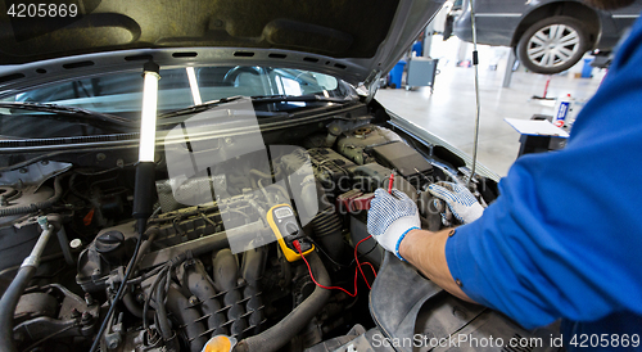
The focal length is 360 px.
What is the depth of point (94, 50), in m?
0.994
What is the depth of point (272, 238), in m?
0.953
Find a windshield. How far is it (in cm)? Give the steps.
Pixel: (184, 89)
Edges: (12, 99), (338, 81)
Size in pixels = √((338 - 12)² + (99 - 81)²) = 326 px
Physical size ≈ 116.8 cm
Distance = focal length × physical size / size in pixels = 360 × 116.8 / 326 = 129.0 cm
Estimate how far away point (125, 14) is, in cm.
93.0
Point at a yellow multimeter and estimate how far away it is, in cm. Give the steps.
Pixel: (288, 231)
Edges: (274, 206), (299, 258)
Size in pixels = √((299 - 274)² + (258 - 206)²) = 58 px
Physical size ≈ 15.4 cm
Distance = focal length × physical size / size in pixels = 360 × 15.4 / 58 = 95.6 cm
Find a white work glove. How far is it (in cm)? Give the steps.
Pixel: (392, 219)
Edges: (390, 251), (393, 189)
Size in pixels = √((393 - 390)² + (251 - 189)²) = 62 px
Physical size ≈ 14.6 cm
Distance = focal length × physical size / size in pixels = 360 × 14.6 / 62 = 84.8 cm
